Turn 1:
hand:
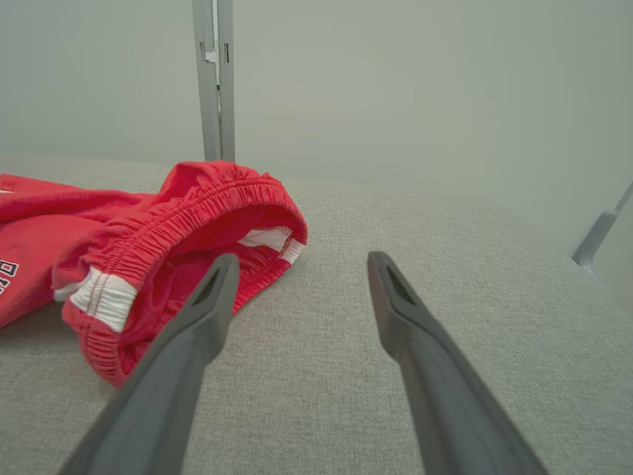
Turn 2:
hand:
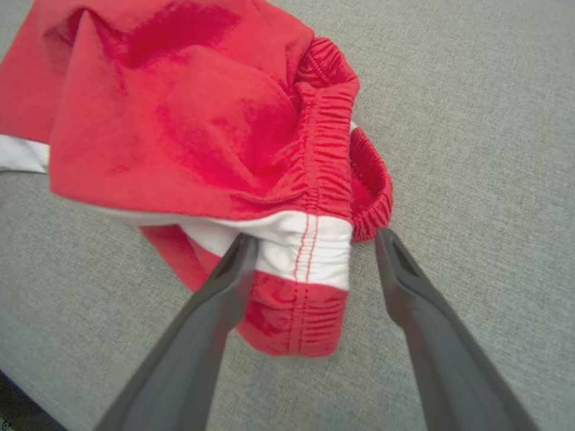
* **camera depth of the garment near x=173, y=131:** 123mm.
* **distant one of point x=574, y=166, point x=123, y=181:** Point x=574, y=166.
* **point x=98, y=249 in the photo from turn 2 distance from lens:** 168mm.
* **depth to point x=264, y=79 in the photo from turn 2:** 131mm.
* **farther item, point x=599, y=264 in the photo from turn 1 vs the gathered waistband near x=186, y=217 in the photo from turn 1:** Point x=599, y=264 in the photo from turn 1.
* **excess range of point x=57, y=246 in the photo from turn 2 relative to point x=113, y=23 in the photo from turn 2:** 37mm.
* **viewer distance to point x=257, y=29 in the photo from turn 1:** 629mm.
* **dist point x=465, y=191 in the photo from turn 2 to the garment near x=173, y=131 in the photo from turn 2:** 150mm.
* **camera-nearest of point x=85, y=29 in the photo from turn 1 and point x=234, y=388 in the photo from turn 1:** Point x=234, y=388 in the photo from turn 1.
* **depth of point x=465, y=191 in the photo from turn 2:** 157mm.
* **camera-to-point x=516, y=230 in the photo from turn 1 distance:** 417mm.
